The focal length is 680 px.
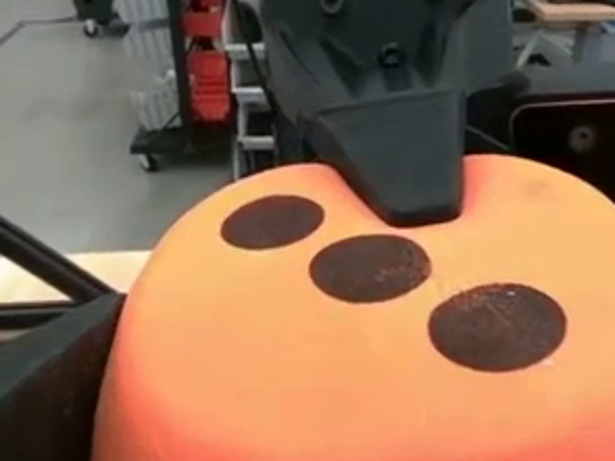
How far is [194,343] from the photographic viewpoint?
8.8cm

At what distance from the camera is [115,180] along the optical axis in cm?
237.5

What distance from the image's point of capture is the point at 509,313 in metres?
0.09

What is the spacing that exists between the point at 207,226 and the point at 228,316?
0.073 ft

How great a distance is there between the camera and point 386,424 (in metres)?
0.07

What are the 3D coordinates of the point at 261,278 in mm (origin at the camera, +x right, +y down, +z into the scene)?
(-7, 7, 97)

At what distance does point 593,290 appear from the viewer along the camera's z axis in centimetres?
8.9

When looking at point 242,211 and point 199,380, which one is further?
point 242,211

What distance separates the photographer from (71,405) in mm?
87

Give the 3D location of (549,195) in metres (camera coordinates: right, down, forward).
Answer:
(0.039, -0.006, 0.108)

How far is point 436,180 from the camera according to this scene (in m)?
0.11

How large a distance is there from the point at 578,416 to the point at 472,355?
0.01 metres

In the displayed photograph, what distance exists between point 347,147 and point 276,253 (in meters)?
0.03

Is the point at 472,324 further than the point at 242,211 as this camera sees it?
No

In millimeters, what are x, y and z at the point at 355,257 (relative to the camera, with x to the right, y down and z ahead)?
(7, 4, 99)

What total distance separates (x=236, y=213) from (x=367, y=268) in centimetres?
2.6

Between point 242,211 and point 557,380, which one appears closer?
point 557,380

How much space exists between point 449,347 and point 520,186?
0.128 ft

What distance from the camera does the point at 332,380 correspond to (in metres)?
0.08

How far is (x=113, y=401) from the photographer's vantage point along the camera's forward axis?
85mm
